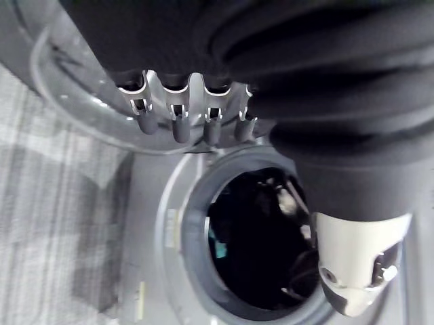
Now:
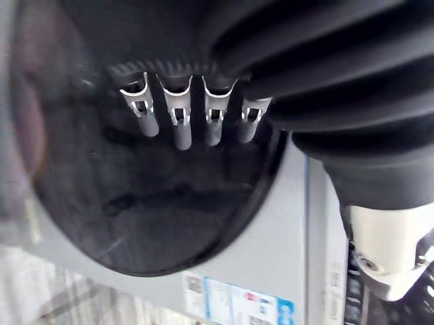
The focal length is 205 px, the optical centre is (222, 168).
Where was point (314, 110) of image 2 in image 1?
on the gripper
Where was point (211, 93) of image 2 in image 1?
on the gripper
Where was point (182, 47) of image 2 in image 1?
on the gripper
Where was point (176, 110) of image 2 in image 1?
on the gripper
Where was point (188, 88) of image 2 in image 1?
on the gripper
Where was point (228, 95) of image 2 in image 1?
on the gripper
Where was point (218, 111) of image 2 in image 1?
on the gripper
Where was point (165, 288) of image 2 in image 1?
out of view
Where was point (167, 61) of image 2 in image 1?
on the gripper
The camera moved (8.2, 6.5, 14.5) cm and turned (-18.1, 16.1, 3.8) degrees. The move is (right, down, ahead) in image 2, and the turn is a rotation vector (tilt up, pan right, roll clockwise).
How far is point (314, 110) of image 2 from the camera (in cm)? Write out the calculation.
Match in image 1: it moves with the camera, so can't triangulate
Estimated depth ~ 6.5 cm
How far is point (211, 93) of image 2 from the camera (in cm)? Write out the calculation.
Match in image 1: it moves with the camera, so can't triangulate
Estimated depth ~ 11.5 cm
